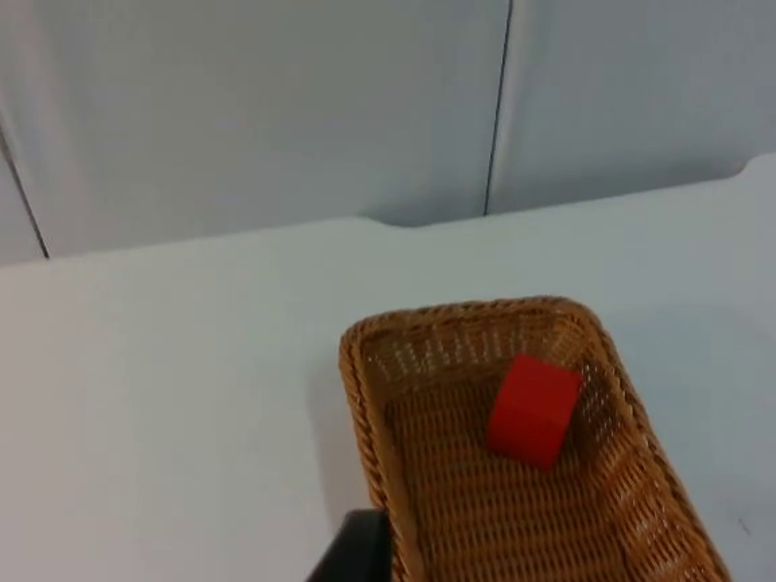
How wide is the cube located at (536, 398), so I know how far to open the claw, in centimetres? Tell me briefly.
It measures about 4.8 centimetres.

